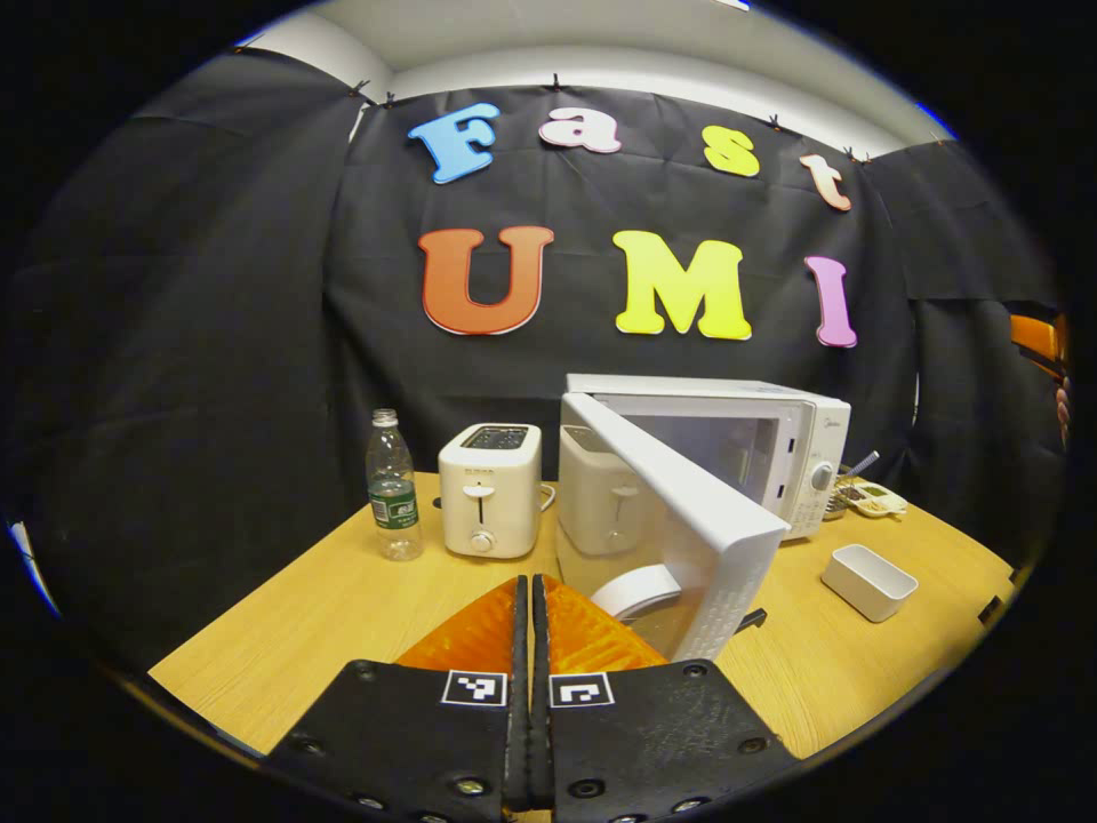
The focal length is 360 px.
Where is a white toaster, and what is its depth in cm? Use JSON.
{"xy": [491, 455], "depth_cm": 41.9}
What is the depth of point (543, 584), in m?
0.132
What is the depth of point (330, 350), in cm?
71.8
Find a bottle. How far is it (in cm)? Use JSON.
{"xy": [390, 461], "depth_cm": 38.7}
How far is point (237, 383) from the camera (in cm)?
50.7
